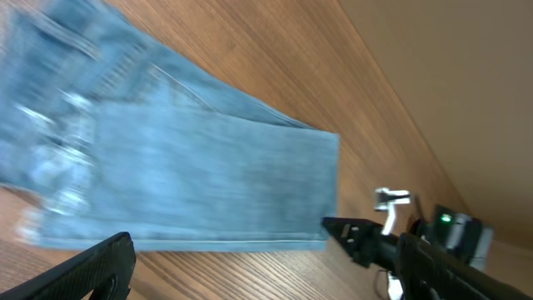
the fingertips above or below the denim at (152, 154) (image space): Below
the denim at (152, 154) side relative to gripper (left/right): Left
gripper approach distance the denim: 24.3 centimeters
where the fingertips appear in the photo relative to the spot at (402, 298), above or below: Above
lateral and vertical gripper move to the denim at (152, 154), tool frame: Left 14.9 centimeters, down 8.8 centimeters
